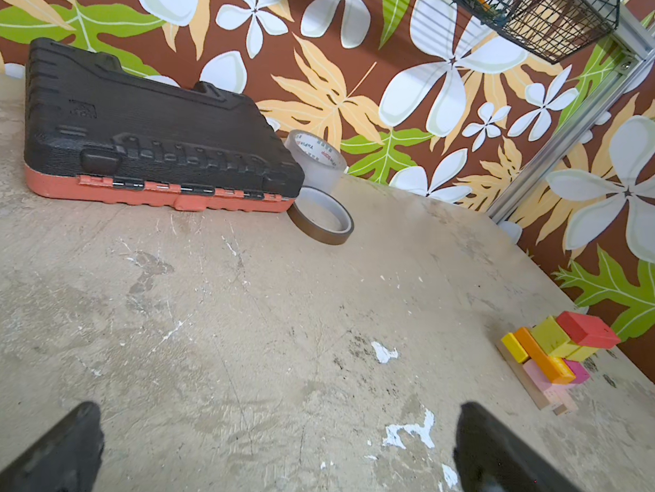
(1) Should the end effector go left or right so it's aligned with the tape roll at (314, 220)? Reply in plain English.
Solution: Should be right.
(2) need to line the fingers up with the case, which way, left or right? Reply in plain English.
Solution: Left, that's it.
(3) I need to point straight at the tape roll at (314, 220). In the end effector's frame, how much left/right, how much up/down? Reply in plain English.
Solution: You'd move 5.1 cm right and 11.7 cm down.
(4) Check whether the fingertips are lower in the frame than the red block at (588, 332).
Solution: Yes.
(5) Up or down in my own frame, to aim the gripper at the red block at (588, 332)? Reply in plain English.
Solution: Move the gripper down.
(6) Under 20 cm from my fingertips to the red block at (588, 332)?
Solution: no
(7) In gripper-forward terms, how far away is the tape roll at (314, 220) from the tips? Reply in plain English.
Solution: 34.5 cm more.
